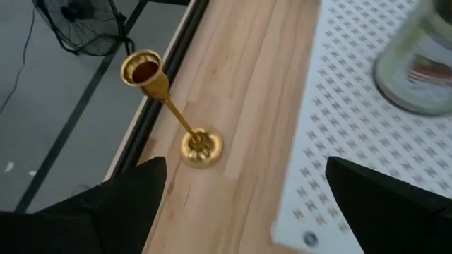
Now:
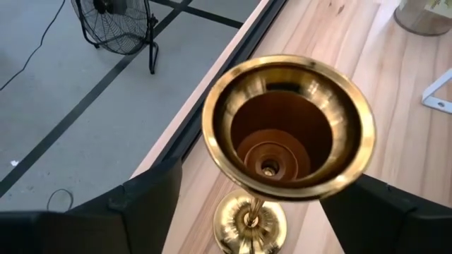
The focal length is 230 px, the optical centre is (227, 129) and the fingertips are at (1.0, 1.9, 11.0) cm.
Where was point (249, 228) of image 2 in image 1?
[197, 143]
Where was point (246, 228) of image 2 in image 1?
[196, 144]
